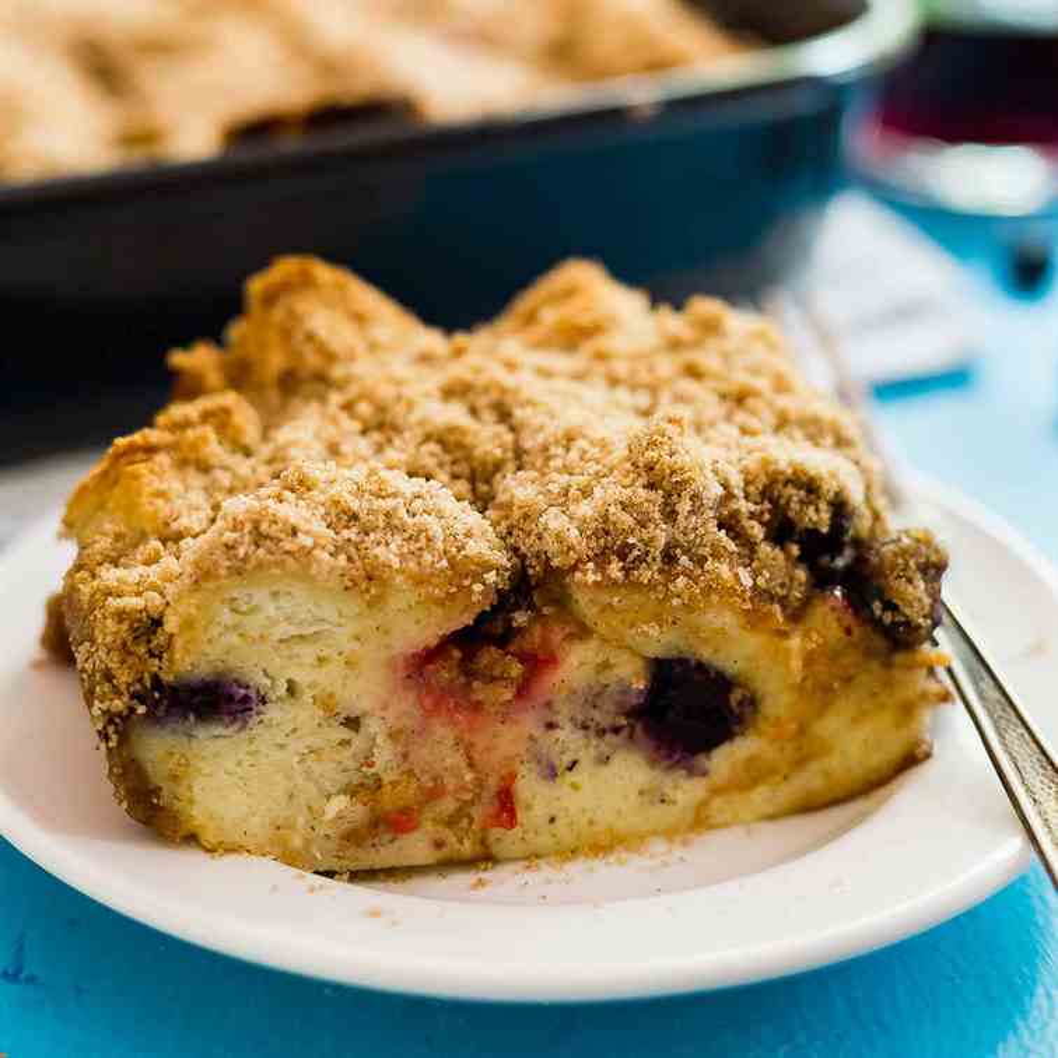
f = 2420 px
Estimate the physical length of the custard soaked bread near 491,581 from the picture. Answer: About 0.104 metres.
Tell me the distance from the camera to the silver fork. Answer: About 0.299 metres.
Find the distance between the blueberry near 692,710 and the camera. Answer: About 0.289 metres.
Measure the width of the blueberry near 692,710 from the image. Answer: About 0.014 metres.
